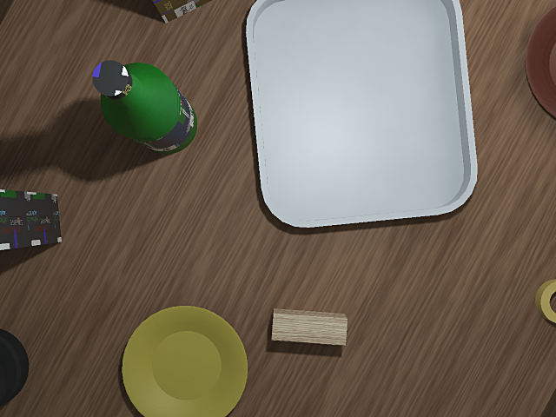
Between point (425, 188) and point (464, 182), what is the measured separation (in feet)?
0.158

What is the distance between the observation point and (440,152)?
0.878m

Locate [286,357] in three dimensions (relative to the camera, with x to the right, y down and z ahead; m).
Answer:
(0.010, 0.189, 0.879)

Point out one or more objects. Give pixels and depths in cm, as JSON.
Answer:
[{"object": "bottle", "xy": [145, 106], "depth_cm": 65.3}, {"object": "plate", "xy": [184, 365], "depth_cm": 87.5}]

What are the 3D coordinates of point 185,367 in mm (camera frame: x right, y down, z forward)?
(-117, 200, 875)

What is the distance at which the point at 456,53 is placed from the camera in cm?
86.0

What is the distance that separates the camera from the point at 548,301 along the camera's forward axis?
2.824ft

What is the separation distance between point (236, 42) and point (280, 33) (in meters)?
0.056

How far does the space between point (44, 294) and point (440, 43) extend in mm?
593

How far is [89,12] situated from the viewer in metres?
0.882

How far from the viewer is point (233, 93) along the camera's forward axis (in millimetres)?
881

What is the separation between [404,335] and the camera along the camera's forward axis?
2.886ft

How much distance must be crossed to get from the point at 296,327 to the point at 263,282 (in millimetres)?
77

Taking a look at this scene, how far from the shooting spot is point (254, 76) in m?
0.846

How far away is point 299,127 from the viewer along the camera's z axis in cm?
87.8
